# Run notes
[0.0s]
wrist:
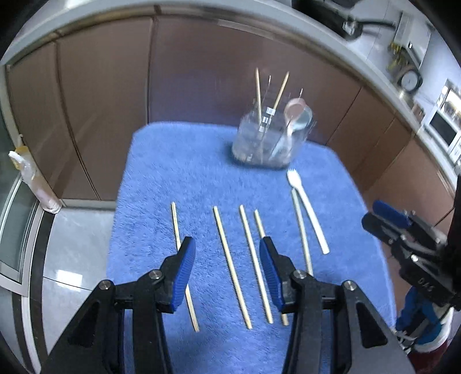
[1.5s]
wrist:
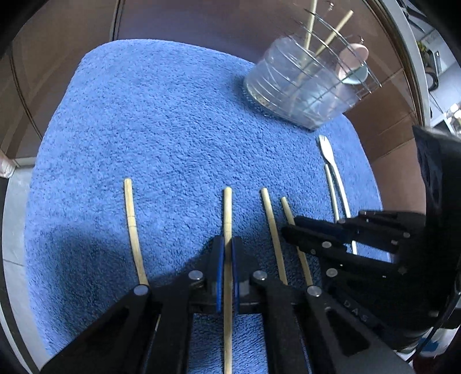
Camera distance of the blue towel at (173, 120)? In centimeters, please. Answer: about 13.9 centimetres
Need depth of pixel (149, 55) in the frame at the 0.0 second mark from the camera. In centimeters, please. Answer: about 25.2 centimetres
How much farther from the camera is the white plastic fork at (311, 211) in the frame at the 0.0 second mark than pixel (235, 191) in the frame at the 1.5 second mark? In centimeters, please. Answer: 17.7 centimetres
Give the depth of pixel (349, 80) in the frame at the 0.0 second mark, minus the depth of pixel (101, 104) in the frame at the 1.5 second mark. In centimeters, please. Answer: 21.3 centimetres
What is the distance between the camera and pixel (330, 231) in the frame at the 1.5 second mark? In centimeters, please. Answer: about 12.1 centimetres
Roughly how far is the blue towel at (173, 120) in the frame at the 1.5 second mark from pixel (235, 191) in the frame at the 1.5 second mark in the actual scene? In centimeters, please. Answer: about 8.1 centimetres
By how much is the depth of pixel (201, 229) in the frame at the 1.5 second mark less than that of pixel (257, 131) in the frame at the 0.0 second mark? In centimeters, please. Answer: 17.9 centimetres
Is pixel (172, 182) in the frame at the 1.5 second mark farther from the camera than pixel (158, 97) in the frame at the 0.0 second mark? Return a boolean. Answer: false
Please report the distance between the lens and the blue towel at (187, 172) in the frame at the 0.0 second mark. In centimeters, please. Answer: about 31.3 centimetres
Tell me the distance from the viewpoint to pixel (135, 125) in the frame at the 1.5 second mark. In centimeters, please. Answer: about 12.2 centimetres
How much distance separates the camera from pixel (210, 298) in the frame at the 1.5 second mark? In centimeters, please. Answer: about 6.7 centimetres
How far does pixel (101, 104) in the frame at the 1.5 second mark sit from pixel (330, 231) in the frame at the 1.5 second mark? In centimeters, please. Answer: about 22.4 centimetres
